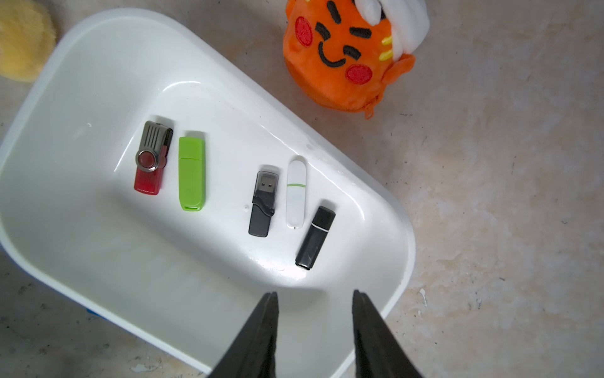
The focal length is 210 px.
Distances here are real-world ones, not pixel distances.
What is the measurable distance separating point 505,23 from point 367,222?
214 mm

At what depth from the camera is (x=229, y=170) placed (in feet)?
0.623

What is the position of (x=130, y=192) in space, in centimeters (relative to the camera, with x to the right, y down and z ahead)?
(-15.6, 0.5, 18.8)

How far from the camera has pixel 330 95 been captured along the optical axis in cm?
14.9

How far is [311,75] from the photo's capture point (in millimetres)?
143

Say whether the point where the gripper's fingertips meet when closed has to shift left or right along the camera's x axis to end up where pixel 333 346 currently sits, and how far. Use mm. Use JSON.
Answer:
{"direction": "right", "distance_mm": 21}

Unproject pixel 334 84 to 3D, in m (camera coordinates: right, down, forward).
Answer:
(0.019, -0.064, 0.143)

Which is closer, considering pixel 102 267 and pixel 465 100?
pixel 102 267

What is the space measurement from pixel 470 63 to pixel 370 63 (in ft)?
0.427

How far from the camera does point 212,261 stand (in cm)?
19.9

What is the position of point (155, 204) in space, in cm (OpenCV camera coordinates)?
(-13.5, 1.5, 19.0)

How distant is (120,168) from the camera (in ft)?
0.606

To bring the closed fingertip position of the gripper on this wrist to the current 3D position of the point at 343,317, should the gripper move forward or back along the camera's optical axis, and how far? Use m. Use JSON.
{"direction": "forward", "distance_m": 0.083}

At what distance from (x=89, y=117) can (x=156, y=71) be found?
0.056m

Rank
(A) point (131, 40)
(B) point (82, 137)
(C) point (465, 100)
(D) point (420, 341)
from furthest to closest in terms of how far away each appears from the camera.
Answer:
1. (D) point (420, 341)
2. (C) point (465, 100)
3. (B) point (82, 137)
4. (A) point (131, 40)

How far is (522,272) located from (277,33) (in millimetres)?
337

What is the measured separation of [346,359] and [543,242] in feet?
0.814

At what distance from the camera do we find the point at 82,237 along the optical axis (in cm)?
15.3

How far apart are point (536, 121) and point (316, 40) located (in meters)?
0.237

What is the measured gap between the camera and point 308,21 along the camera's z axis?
13.3 cm

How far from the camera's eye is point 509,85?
20.3cm

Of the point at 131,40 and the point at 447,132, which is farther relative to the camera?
the point at 447,132

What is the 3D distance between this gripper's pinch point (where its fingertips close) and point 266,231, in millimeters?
103

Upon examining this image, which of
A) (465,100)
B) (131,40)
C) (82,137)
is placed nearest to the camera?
(131,40)

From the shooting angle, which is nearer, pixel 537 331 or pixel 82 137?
pixel 82 137

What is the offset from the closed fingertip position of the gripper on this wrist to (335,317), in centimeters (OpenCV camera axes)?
(2.5, 5.8, 9.2)

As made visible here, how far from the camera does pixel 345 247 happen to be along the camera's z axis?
209 mm
